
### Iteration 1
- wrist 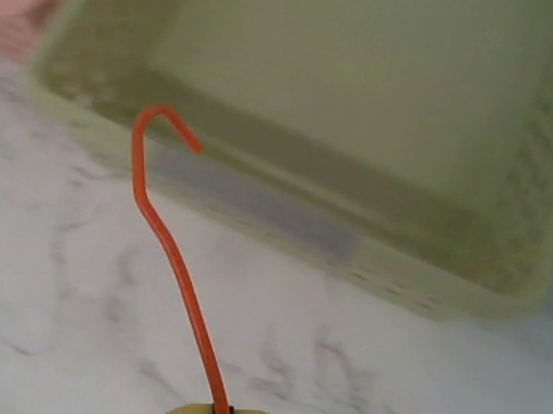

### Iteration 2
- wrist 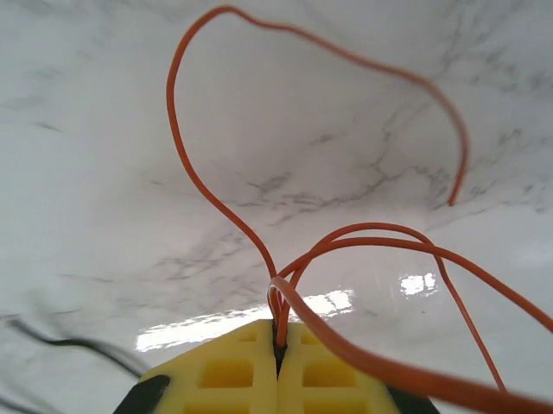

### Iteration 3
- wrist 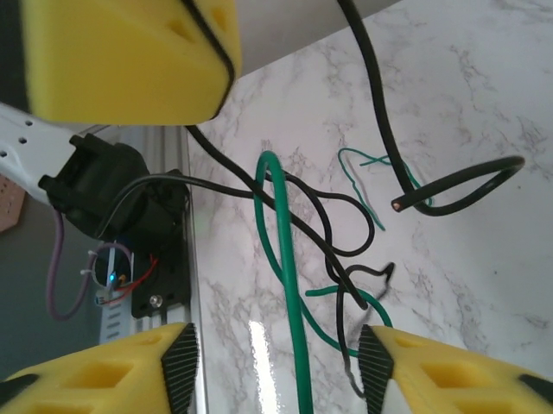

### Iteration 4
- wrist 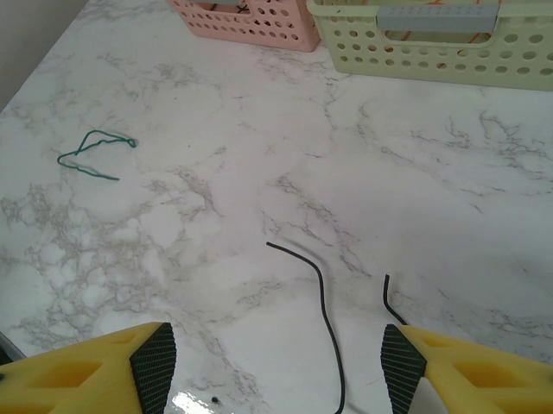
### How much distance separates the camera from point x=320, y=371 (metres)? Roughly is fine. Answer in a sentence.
The depth is 0.24 meters.

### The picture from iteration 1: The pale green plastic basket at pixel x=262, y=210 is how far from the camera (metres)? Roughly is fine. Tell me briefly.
0.21 meters.

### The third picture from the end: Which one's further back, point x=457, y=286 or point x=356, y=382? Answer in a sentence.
That's point x=457, y=286.

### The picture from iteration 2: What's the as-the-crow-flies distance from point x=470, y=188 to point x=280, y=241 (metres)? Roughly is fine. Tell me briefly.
Around 0.08 meters, point to point.

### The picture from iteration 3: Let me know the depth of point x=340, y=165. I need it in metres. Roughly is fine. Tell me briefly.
0.39 meters, roughly.

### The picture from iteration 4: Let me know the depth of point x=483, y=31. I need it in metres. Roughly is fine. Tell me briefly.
Depth: 0.23 meters.

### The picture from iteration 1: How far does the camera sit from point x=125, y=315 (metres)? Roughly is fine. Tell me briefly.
Roughly 0.28 meters from the viewpoint.

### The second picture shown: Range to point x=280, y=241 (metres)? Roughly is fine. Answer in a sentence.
I'd estimate 0.14 meters.

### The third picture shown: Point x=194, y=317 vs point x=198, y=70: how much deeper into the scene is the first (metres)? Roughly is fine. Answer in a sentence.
I'd say 0.28 meters.

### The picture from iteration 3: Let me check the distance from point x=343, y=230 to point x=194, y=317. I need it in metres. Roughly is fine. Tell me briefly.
0.18 meters or so.

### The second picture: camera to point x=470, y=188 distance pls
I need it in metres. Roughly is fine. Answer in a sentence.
It's 0.13 meters away.

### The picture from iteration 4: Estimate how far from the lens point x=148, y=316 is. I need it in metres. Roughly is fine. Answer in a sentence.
The depth is 0.31 meters.

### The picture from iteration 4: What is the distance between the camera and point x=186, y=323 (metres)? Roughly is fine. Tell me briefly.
Roughly 0.30 meters from the viewpoint.

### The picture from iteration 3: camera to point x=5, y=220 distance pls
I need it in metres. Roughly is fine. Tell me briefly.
Depth: 0.53 meters.

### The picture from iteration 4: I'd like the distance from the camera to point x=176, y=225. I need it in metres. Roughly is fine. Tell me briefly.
Around 0.34 meters.

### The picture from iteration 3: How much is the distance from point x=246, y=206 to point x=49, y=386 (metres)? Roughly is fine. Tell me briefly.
Roughly 0.35 meters in a straight line.

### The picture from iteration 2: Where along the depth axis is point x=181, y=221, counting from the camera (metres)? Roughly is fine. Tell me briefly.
Depth: 0.15 meters.

